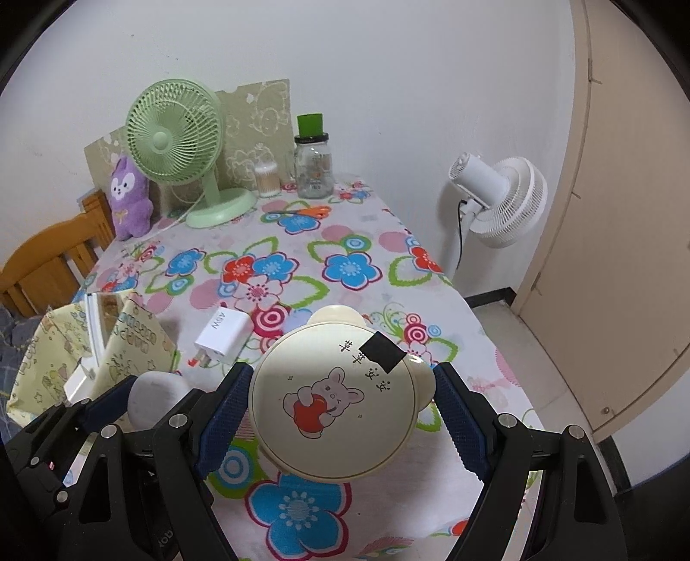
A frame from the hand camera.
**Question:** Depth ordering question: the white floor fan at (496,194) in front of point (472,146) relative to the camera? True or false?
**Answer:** true

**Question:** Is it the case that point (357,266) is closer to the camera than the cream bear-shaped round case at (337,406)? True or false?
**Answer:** false

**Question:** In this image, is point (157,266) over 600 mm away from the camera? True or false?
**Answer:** false

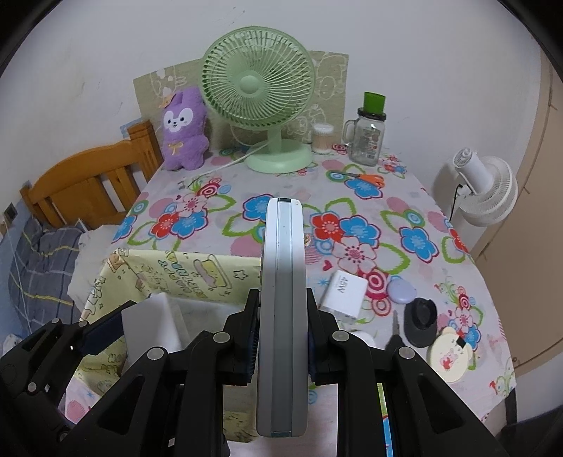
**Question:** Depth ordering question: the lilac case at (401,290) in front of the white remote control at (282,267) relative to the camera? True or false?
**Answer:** false

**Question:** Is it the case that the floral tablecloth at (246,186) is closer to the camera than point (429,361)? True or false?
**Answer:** false

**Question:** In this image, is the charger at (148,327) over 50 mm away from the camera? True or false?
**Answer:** true

